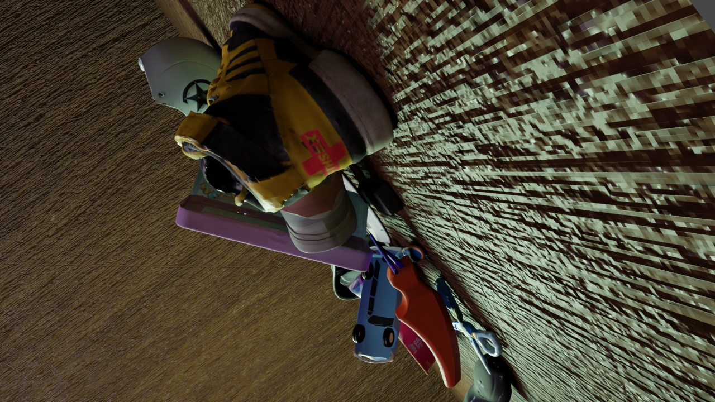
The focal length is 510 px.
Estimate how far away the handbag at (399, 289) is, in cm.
78.0
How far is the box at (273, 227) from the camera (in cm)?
59.5
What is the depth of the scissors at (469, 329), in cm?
56.9
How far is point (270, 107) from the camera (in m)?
0.354
